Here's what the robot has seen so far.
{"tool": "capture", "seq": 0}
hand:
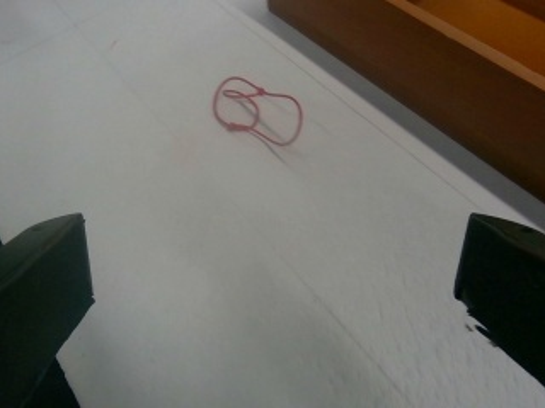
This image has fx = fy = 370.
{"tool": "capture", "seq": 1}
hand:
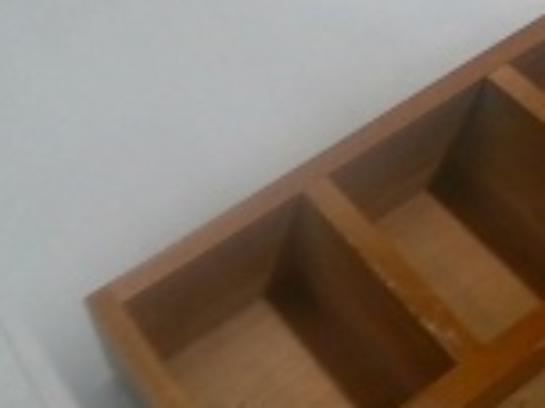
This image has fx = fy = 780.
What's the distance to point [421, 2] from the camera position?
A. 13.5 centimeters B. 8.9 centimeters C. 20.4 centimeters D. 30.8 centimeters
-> D
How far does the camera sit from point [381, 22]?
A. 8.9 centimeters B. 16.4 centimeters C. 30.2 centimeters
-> C
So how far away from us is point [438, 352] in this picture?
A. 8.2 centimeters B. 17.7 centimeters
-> B
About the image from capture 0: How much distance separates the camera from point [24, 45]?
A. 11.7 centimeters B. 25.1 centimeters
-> B
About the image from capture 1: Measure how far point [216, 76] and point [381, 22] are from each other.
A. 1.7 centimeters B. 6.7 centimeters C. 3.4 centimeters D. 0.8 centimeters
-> B
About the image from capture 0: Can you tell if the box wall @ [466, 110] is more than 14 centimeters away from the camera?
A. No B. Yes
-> B
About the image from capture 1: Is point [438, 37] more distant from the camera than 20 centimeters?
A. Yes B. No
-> A
